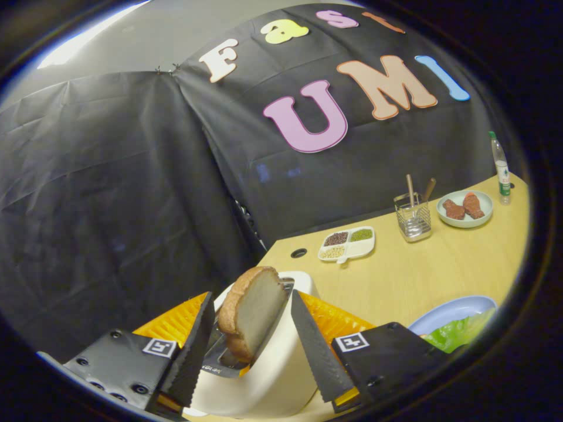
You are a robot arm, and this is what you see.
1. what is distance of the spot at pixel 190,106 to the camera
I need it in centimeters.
84 centimeters
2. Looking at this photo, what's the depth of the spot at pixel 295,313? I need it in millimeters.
122 millimeters
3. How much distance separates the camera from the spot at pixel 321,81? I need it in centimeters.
62 centimeters
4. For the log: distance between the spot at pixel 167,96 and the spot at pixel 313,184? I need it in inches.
37 inches
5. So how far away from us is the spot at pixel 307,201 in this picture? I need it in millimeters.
848 millimeters
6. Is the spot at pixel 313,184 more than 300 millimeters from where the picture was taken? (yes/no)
yes
